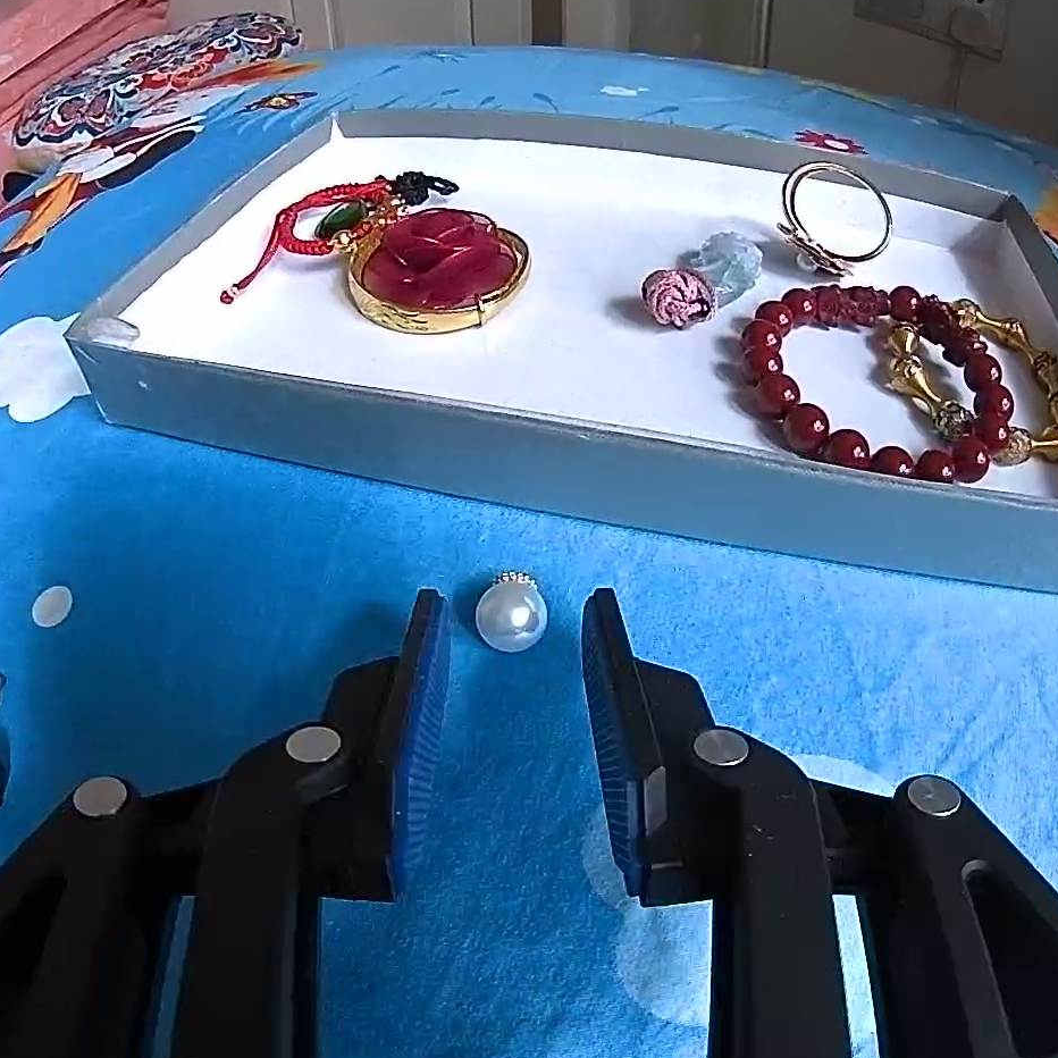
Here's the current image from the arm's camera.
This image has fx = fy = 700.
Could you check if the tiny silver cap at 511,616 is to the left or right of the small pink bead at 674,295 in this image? left
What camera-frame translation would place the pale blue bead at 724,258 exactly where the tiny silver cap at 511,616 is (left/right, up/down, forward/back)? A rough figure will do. 7 cm left; 9 cm down; 8 cm back
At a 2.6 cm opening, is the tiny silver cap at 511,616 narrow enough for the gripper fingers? yep
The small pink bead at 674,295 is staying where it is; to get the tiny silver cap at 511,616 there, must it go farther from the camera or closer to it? farther
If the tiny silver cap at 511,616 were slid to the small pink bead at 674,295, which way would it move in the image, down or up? up
